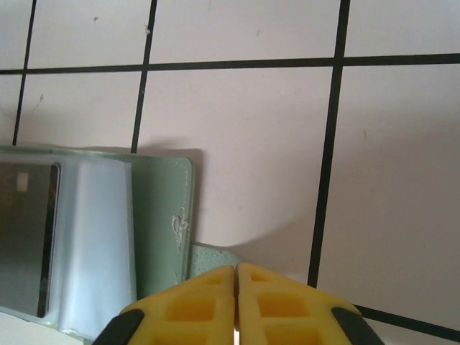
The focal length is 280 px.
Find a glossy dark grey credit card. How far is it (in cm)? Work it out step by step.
Pixel: (29, 186)
Endpoints: (22, 311), (30, 164)
Apparent size = √((30 − 22)² + (311 − 164)²) = 147 px
Actual size ≈ 8.6 cm
Distance from the camera = focal length × actual size ÷ apparent size = 280 × 8.6 ÷ 147 = 16.4 cm
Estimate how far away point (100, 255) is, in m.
0.146
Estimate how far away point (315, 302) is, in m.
0.065
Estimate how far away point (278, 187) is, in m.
0.125
